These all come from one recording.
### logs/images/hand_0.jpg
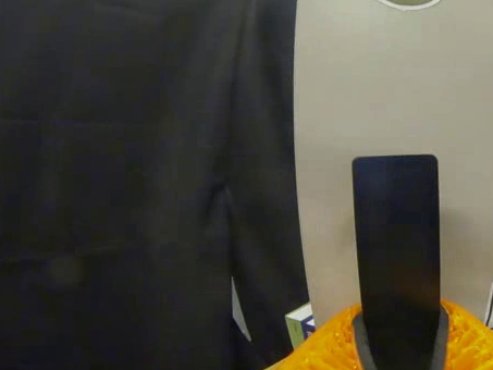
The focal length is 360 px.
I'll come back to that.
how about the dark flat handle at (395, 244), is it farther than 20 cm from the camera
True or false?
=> False
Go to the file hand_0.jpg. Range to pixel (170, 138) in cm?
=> 96.5
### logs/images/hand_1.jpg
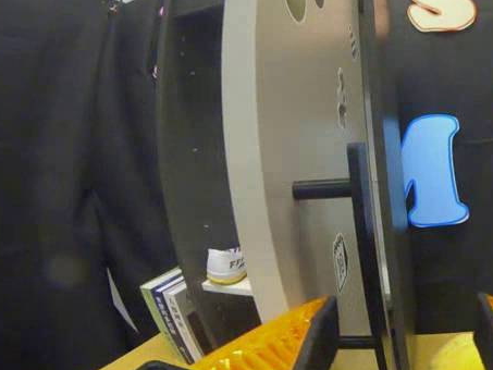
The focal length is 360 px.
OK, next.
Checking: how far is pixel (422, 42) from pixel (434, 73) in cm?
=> 9.9
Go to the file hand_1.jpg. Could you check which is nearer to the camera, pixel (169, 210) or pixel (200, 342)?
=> pixel (169, 210)
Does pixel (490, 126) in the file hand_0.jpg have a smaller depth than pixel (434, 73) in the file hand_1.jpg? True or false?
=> True
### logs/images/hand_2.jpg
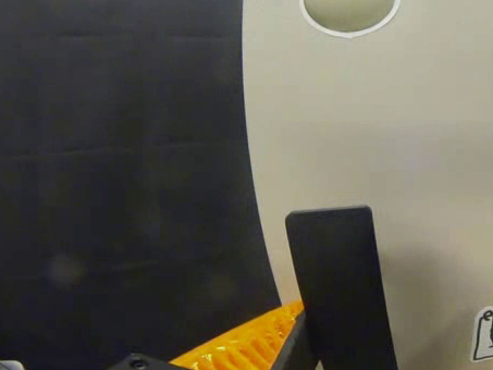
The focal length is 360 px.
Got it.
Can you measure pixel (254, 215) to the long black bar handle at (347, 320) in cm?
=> 88.1
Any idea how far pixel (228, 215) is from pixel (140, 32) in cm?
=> 67.9
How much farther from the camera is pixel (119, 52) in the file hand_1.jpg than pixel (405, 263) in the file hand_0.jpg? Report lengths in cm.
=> 102.1
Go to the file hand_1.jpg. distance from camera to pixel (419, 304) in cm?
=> 76.6
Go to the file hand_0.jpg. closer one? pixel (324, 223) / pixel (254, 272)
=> pixel (324, 223)
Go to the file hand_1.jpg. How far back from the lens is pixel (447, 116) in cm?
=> 68.6
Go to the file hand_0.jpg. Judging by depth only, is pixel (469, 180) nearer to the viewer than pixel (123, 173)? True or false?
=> True
